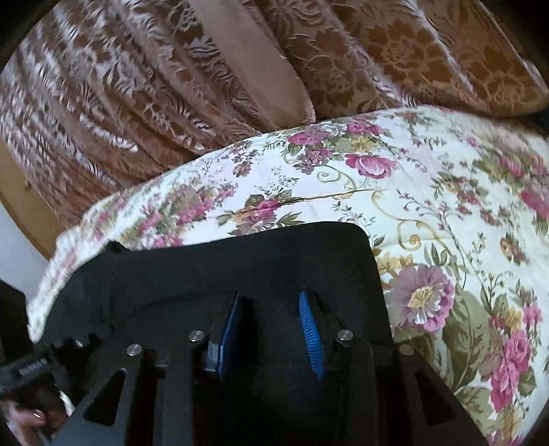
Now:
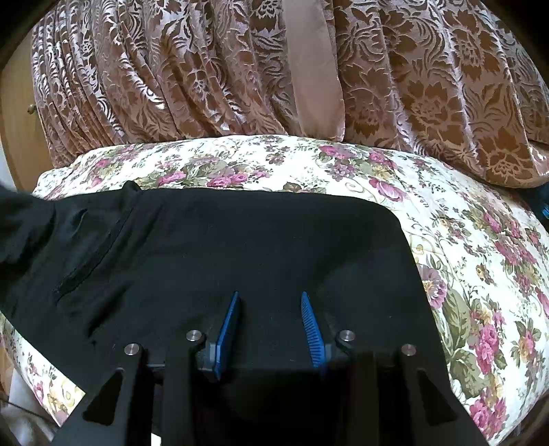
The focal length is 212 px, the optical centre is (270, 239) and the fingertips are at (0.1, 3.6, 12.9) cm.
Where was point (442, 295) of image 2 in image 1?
[447, 305]
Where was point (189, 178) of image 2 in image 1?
[163, 219]
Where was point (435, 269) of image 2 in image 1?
[437, 266]
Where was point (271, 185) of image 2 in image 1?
[234, 205]
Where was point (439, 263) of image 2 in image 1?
[444, 254]
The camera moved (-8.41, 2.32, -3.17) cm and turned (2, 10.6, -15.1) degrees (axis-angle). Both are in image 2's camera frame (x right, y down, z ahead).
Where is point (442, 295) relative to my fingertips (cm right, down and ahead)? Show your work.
Match in image 1: (447, 305)
Lens distortion: too large to triangulate
Estimated depth ~ 15.1 cm
Right of the camera ~ 17.0 cm
Down from the camera ~ 5.5 cm
Offset = (right, down, depth) - fingertips = (17.0, 5.5, 15.1) - (0.1, 3.6, 12.9) = (16.9, 1.9, 2.2) cm
Would the fingertips close on that exact spot? no
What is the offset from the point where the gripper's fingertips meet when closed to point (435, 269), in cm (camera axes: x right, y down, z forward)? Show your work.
Match in image 1: (437, 266)
Lens distortion: too large to triangulate
Estimated depth ~ 17.7 cm
Right of the camera ~ 18.0 cm
Down from the camera ~ 3.3 cm
Offset = (right, down, depth) - fingertips = (18.0, 3.3, 17.7) - (0.1, 3.6, 12.9) = (17.9, -0.3, 4.8) cm
Would the fingertips close on that exact spot? no
